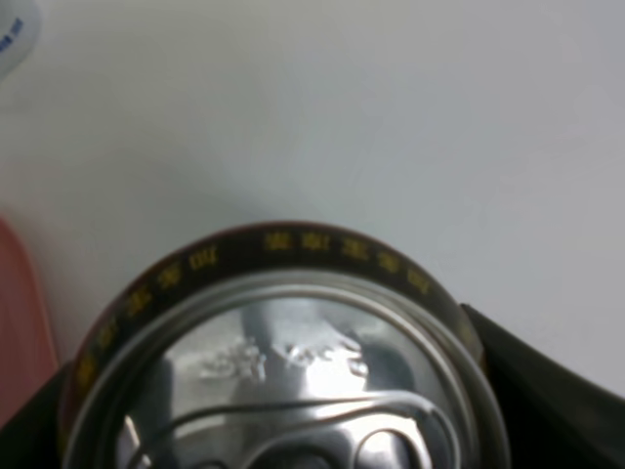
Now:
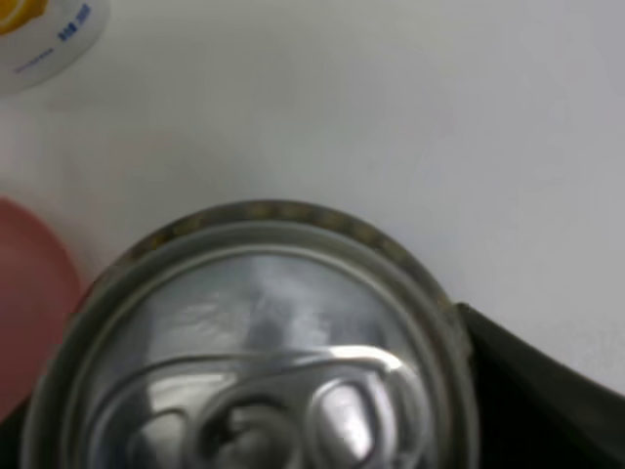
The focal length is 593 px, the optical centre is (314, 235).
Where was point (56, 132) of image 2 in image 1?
[15, 140]
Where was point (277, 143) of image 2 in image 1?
[213, 139]
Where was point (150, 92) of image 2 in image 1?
[98, 100]
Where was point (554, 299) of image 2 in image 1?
[451, 257]
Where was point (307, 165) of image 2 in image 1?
[240, 157]
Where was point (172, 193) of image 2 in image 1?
[123, 188]
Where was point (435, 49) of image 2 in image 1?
[344, 51]
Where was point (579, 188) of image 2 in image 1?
[468, 163]
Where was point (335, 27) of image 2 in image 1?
[258, 36]
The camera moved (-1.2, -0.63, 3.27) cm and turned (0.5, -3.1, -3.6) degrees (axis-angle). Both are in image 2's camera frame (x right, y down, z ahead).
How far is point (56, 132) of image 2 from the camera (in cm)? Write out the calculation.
Match in image 1: (15, 140)
Lens distortion: small
With the camera's turn undone = (15, 140) rotated by (-0.5, 3.1, 3.6) degrees = (61, 130)
Shift in x = 61 − 56 = 5 px, too small to triangulate
Depth ≈ 21.3 cm
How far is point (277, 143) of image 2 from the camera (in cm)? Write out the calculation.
Match in image 1: (213, 139)
Lens distortion: small
With the camera's turn undone = (213, 139) rotated by (-0.5, 3.1, 3.6) degrees = (252, 140)
Shift in x = 252 − 277 = -25 px
Pixels from centre = 252 − 314 = -62 px
Depth = (focal length × move right − pixels from centre × move ahead) ÷ shift = (593 × (-1.2) − (-62) × 3.27) ÷ (-25) = (-711.6 − (-202.74)) ÷ (-25) = -508.86 ÷ (-25) = 20.4 cm
